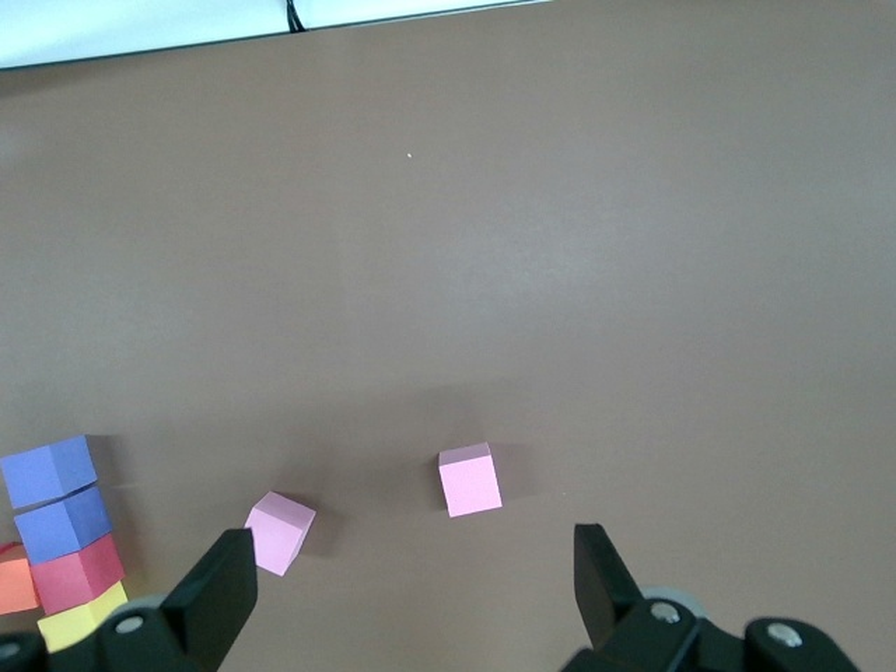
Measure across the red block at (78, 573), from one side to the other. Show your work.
Actual size ≈ 6.0 cm
Edges: (70, 553), (90, 601)
Apparent size = √((90 - 70)² + (601 - 553)²) = 52 px
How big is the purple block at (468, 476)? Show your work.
Actual size ≈ 7.2 cm
Edges: (462, 448), (476, 511)
Apparent size = √((476 - 462)² + (511 - 448)²) = 65 px
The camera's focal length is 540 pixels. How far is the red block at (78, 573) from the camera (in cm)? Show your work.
Depth = focal length × actual size / apparent size = 540 × 6.0 / 52 = 62.3 cm
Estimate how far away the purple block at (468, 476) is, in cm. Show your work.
Depth = focal length × actual size / apparent size = 540 × 7.2 / 65 = 59.8 cm
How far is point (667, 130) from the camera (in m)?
0.645
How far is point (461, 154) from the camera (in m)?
0.650
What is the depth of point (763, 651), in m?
0.092
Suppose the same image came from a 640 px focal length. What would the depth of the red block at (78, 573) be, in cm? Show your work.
Depth = focal length × actual size / apparent size = 640 × 6.0 / 52 = 73.8 cm
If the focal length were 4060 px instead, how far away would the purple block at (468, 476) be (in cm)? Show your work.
Depth = focal length × actual size / apparent size = 4060 × 7.2 / 65 = 449.7 cm
